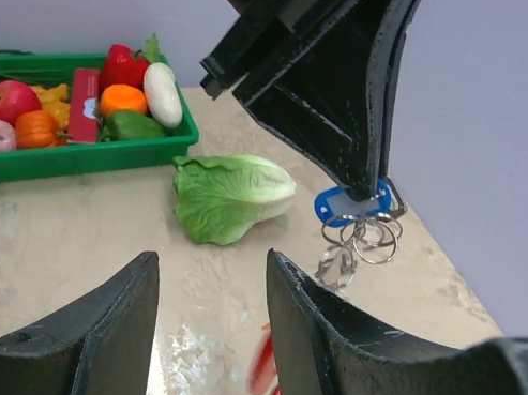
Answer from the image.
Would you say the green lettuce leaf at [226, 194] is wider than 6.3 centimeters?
yes
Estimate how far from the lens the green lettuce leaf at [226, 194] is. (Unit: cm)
about 56.0 centimeters
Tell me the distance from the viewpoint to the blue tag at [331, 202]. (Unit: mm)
about 232 millimeters
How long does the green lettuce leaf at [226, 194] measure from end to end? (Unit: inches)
about 6.5 inches
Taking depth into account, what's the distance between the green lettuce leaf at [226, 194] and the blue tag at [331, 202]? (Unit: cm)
about 33.2 centimeters
